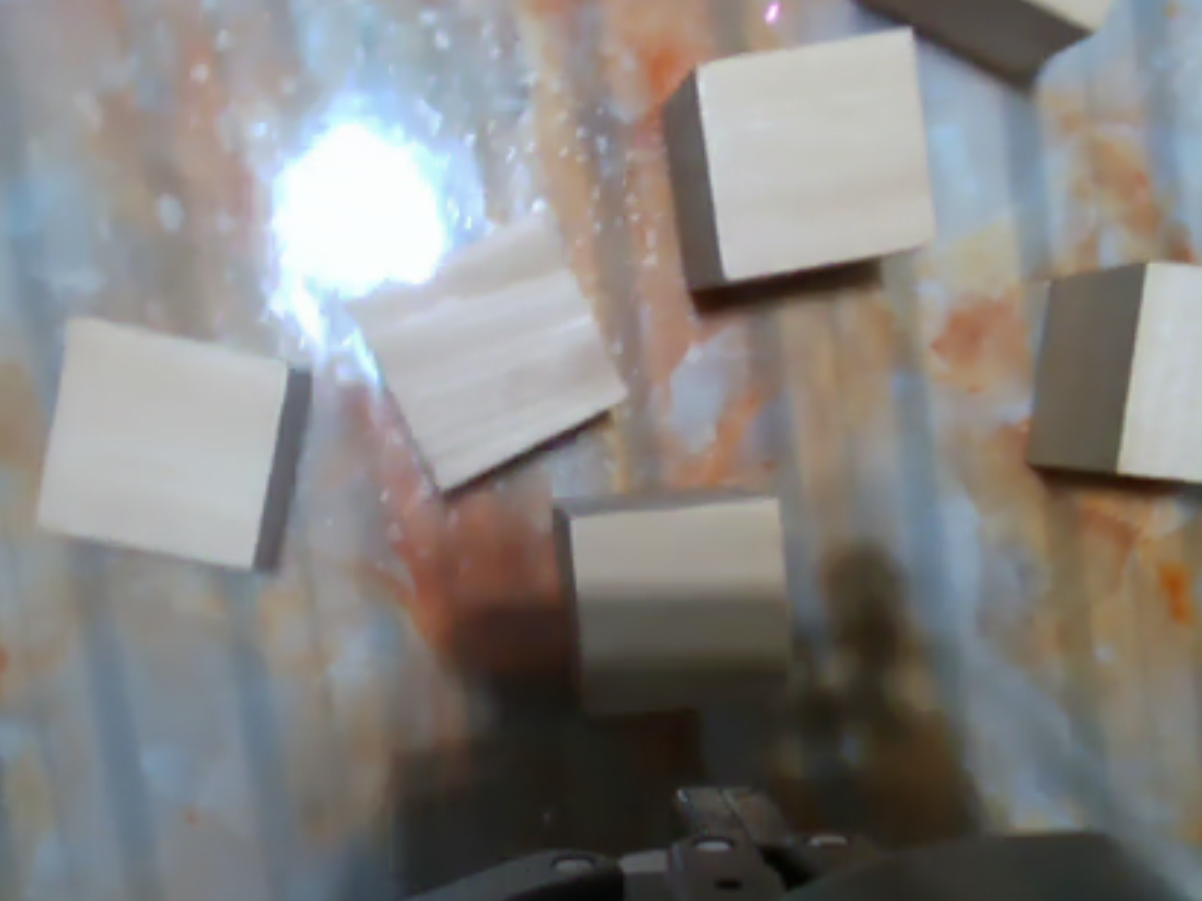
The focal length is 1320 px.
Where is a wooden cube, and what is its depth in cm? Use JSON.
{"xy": [791, 124], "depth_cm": 36.6}
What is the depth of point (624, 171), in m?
0.42
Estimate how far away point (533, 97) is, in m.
0.42
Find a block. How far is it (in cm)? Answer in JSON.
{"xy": [1188, 349], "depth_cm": 37.9}
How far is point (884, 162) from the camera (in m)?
0.37
